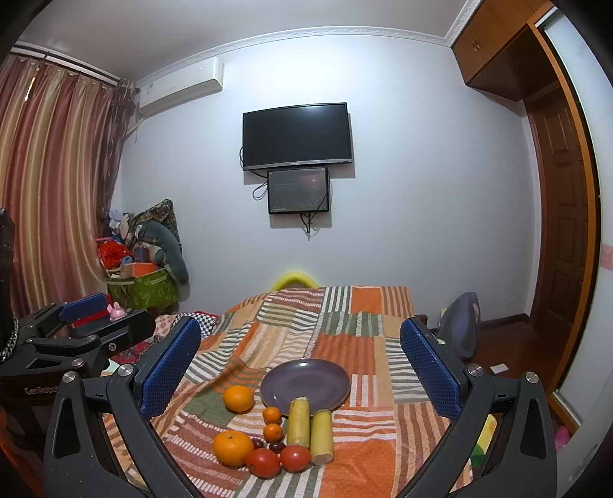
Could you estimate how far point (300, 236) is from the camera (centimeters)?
About 158.0 centimeters.
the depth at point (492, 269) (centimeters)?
Estimated at 140.5 centimeters.
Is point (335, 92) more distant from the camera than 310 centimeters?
No.
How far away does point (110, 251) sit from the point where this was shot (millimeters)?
Approximately 1376 millimeters.
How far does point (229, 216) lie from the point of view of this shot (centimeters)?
Roughly 162.7 centimeters.
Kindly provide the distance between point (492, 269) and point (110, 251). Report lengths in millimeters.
About 2963 millimeters.
